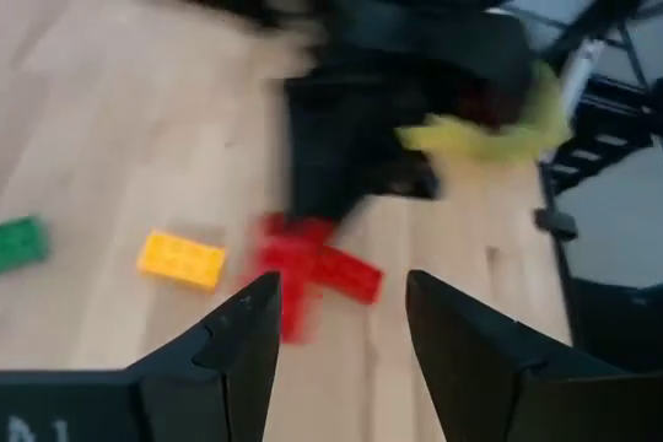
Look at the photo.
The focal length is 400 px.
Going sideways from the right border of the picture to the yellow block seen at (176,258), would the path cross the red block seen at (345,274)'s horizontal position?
Yes.

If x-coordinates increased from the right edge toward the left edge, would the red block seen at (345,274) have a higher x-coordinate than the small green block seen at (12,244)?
No.

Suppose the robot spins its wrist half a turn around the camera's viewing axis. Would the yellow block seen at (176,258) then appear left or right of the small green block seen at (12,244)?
Left.

